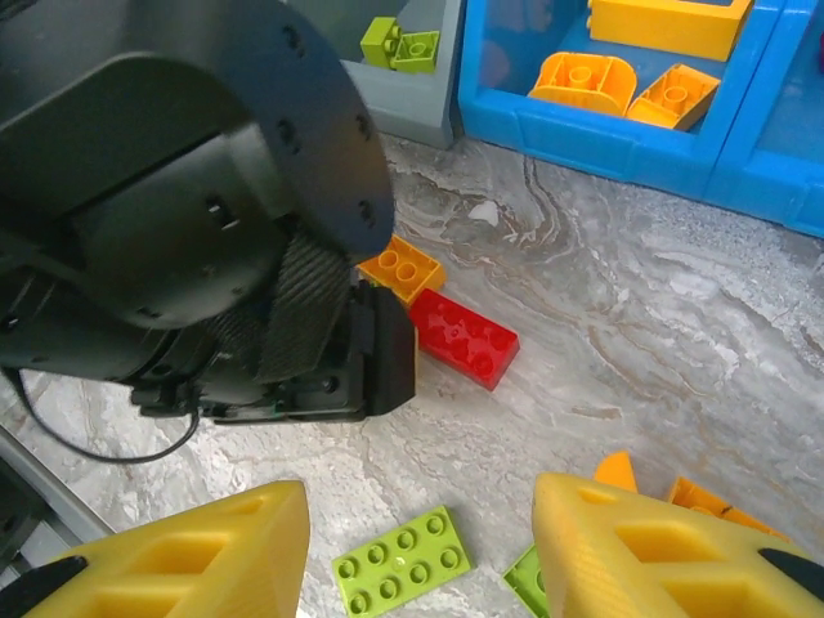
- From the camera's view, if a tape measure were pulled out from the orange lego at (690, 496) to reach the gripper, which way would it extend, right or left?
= left
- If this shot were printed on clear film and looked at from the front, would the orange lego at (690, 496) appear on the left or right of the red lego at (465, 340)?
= right
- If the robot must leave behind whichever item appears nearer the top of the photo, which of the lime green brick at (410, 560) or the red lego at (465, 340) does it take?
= the lime green brick
